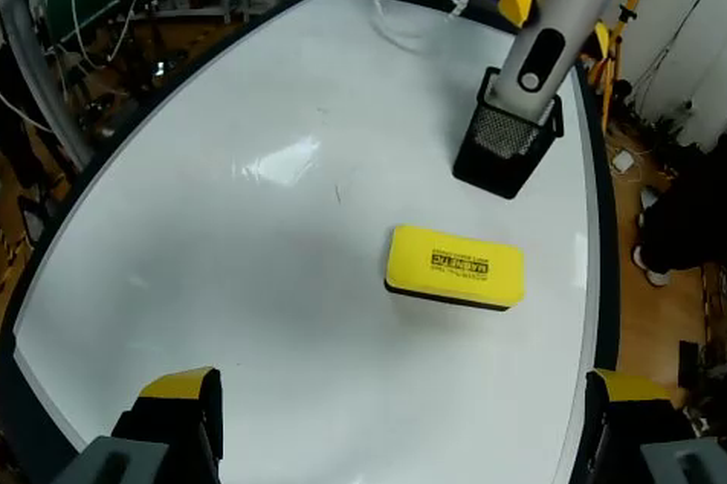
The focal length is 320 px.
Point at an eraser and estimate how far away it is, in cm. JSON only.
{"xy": [455, 266], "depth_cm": 24.3}
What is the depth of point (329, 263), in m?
0.258
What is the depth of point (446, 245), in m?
0.251
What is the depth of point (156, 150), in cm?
29.1
